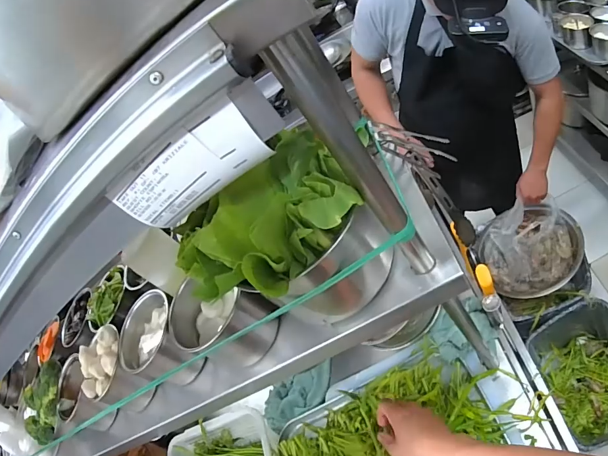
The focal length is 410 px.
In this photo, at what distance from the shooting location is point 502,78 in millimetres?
859

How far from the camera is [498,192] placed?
4.403 feet

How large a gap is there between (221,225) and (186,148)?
0.105 m

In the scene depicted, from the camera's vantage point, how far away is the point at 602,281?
1320 mm

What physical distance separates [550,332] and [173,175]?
3.817ft

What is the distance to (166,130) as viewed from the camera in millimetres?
236

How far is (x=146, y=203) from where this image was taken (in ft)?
0.913

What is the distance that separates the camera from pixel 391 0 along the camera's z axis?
2.641 ft

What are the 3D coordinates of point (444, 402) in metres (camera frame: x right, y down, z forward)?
(0.244, 0.319, 0.656)

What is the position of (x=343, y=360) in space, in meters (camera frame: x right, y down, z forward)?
(0.081, 0.298, 0.876)

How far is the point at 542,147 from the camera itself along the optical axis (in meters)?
0.962

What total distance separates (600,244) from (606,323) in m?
0.722

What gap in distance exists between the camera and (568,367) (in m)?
0.971

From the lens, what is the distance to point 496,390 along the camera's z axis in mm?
660

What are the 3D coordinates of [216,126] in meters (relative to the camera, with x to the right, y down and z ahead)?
(-0.058, -0.064, 0.249)

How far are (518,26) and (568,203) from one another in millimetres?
1131
